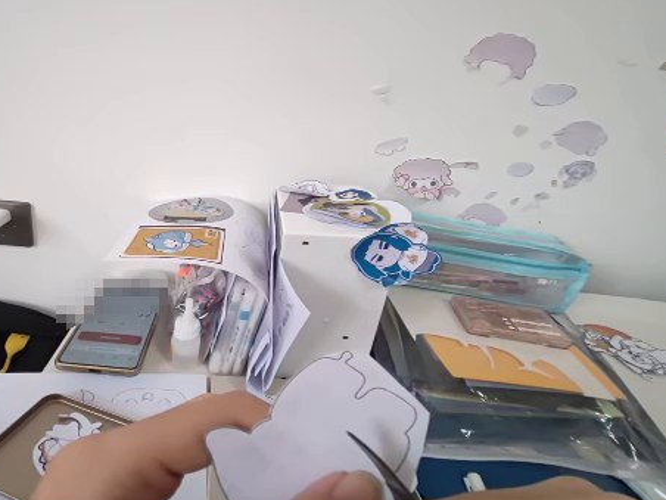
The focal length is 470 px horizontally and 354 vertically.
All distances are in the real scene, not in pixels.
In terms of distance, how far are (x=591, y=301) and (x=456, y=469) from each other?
0.368 m

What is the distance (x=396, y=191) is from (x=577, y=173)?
21.0cm

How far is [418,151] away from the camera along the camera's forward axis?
571mm

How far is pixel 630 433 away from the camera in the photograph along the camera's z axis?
470 millimetres

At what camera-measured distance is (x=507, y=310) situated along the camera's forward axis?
1.830 ft

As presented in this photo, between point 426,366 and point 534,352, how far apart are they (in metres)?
0.115

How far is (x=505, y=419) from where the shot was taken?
0.434 m

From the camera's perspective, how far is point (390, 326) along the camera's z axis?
0.522 meters

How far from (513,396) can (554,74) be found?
0.420 metres

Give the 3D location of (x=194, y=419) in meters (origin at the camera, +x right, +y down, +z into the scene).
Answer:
(-0.033, 0.054, 0.112)

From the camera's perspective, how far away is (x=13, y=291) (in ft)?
1.986

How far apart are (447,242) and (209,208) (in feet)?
0.880

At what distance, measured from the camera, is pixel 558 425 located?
443 millimetres

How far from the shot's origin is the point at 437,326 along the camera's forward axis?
508 millimetres

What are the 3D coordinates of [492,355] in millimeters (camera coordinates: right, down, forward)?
(135, 123, 487)

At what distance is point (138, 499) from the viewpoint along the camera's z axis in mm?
97

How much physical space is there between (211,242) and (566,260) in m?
0.399

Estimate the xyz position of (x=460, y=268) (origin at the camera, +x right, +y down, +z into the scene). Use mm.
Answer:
(131, 23, 570)
